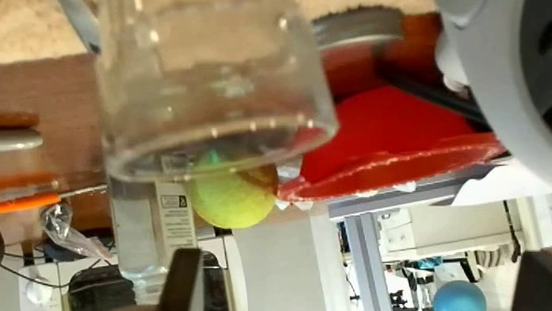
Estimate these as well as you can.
Please tell me the depth of the spot at x=208, y=292 as seen from the camera. No need to be exact.
approx. 987 millimeters
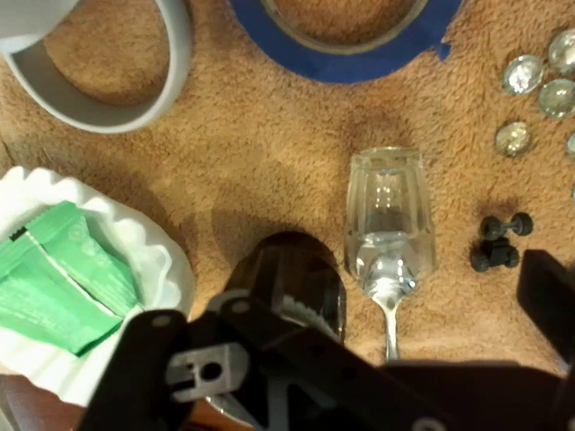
Please tell me the depth of the white fluted dish at x=164, y=258 as seen from the camera. No need to be exact.
approx. 225 millimeters
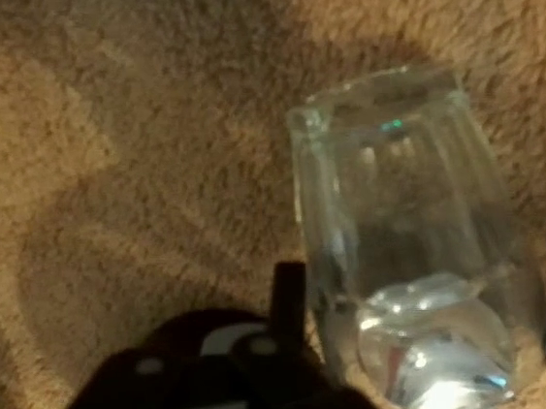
Please tell me the depth of the spot at x=240, y=0 as seen from the camera. No need to be exact.
approx. 152 millimeters
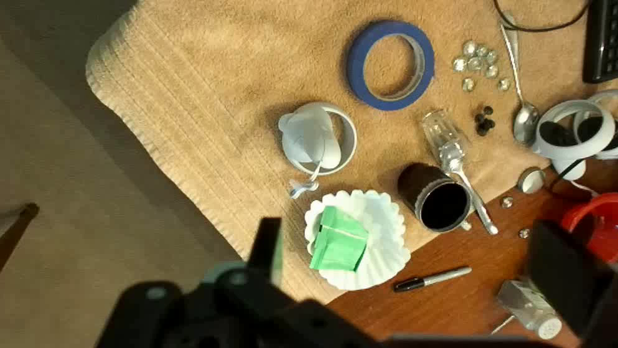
Please tell me the depth of the white controller at x=310, y=135 as seen from the camera. No need to be exact.
approx. 502 millimeters
